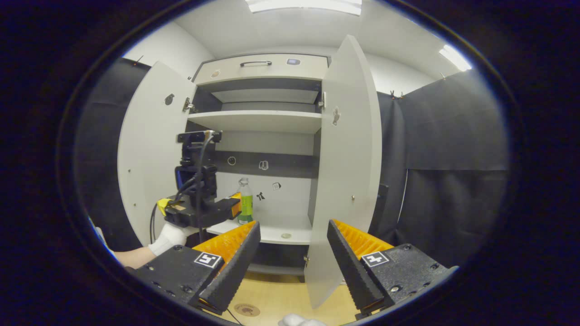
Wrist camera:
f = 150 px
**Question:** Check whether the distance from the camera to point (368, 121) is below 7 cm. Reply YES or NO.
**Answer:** NO

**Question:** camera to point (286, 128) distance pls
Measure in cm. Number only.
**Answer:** 55.8

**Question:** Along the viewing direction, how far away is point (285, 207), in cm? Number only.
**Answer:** 64.4

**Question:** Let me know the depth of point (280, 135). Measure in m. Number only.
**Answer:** 0.626

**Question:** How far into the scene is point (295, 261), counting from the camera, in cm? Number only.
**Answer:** 53.3

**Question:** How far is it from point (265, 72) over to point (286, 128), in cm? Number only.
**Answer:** 26.7

